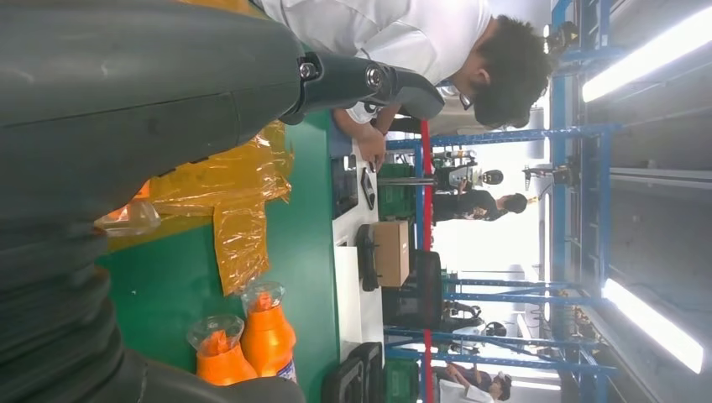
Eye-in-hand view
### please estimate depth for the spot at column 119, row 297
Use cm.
32.3

